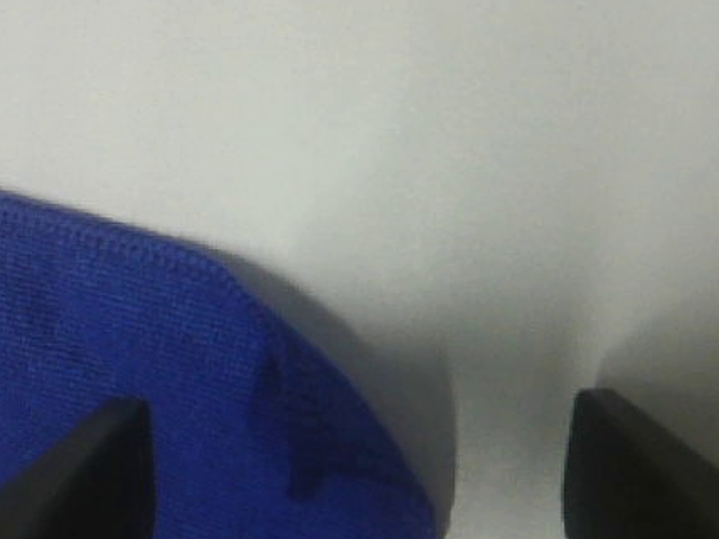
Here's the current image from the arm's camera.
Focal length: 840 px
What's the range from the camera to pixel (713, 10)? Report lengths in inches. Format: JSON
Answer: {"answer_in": 4.5}
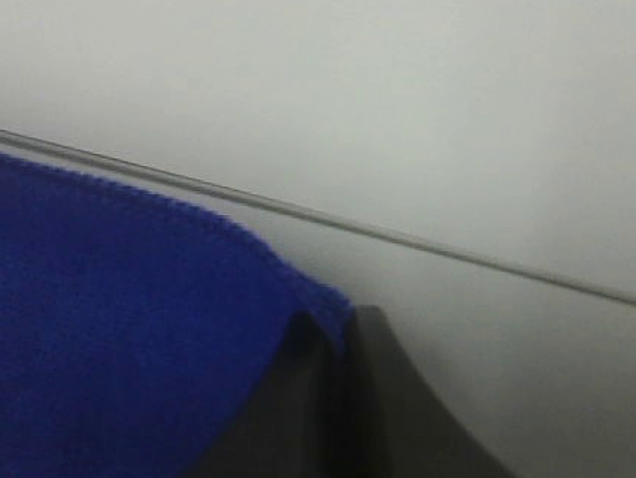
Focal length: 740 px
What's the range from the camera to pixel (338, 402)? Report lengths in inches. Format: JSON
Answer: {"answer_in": 4.4}
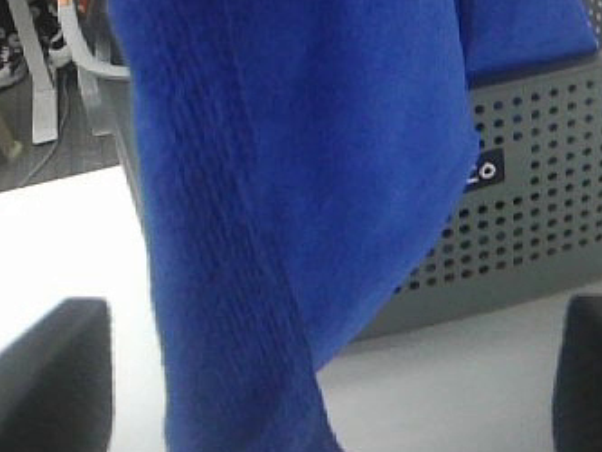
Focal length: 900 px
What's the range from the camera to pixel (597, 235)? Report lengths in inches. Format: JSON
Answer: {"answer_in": 19.7}
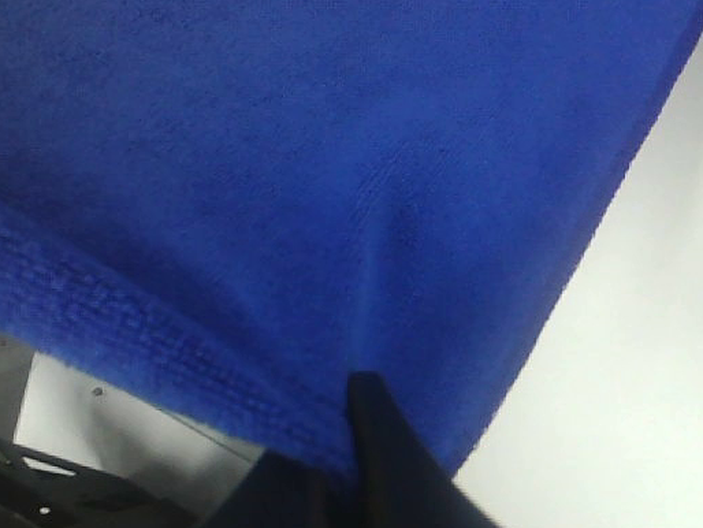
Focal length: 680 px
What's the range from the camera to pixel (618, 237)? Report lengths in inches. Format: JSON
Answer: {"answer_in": 12.1}
